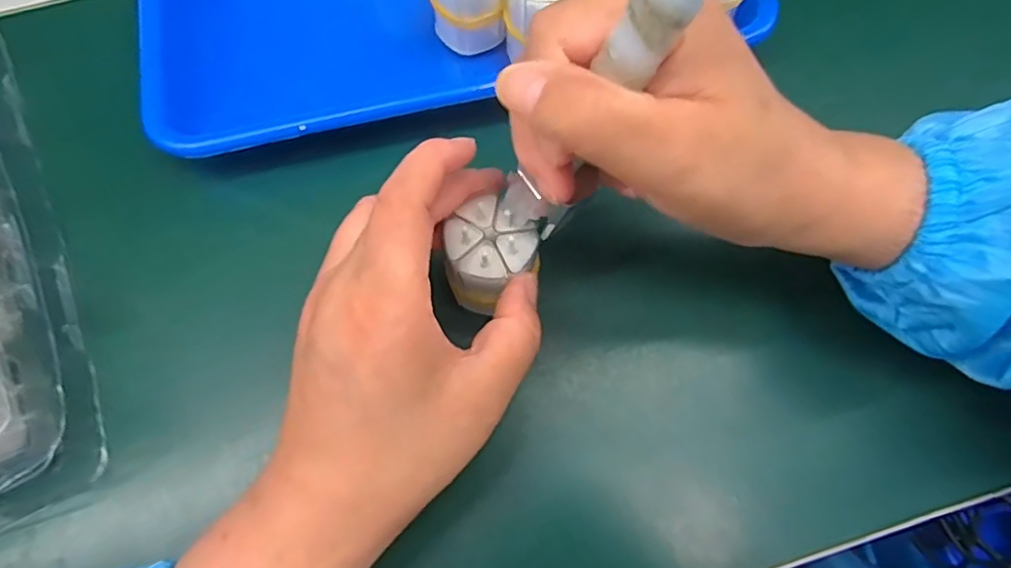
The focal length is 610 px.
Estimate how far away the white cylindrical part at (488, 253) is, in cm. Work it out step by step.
Endpoints: (452, 291), (543, 200)
Actual size ≈ 5.3 cm
Size in pixels = √((543 − 452)² + (291 − 200)²) = 129 px
Depth = focal length × actual size ÷ size in pixels = 610 × 5.3 ÷ 129 = 25.1 cm
